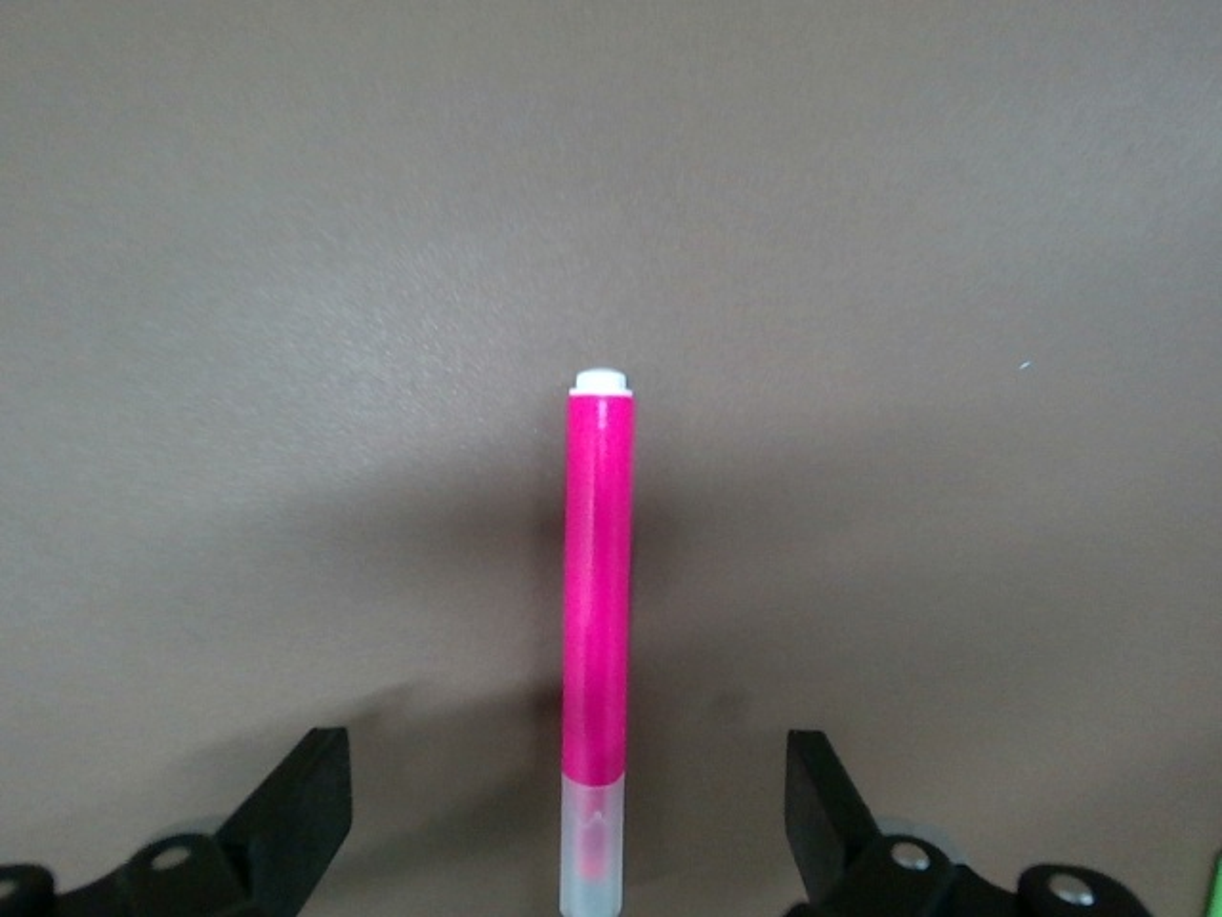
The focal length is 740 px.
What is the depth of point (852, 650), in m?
0.191
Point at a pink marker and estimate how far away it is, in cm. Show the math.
Position in the image: (600, 400)
Edges: (563, 642), (626, 643)
Size in the image = sqrt((626 - 563)**2 + (643 - 642)**2) = 63 px
Real size ~ 1.4 cm
Depth = focal length * real size / size in the image = 740 * 1.4 / 63 = 16.4 cm
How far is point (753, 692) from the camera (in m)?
0.188
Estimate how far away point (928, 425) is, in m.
0.190
